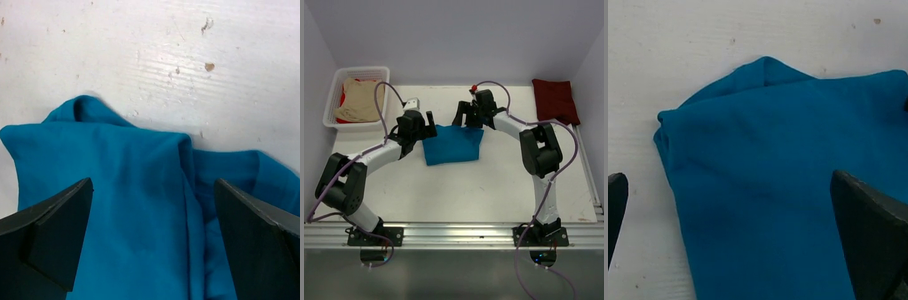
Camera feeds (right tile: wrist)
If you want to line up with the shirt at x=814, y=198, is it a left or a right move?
Right

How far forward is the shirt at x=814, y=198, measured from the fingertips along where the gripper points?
3.6 centimetres

